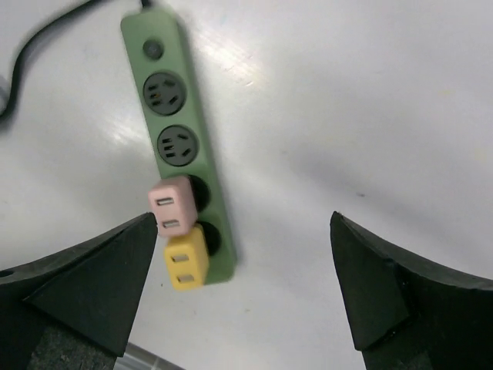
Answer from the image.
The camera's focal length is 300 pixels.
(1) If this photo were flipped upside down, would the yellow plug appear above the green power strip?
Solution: yes
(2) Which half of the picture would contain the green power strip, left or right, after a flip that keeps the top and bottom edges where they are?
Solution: right
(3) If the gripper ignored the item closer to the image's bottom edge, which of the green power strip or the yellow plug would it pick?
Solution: the green power strip
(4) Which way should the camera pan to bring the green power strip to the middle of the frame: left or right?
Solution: left
